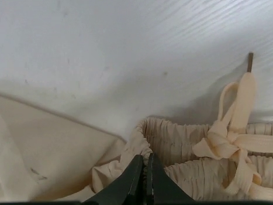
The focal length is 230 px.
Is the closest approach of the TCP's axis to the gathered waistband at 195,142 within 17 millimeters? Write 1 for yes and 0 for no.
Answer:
0
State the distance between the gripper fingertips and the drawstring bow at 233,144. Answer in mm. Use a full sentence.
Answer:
The distance from the fingertips to the drawstring bow at 233,144 is 57 millimeters.
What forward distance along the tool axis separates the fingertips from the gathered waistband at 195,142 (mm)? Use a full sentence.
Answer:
The along-axis distance from the fingertips to the gathered waistband at 195,142 works out to 19 millimeters.
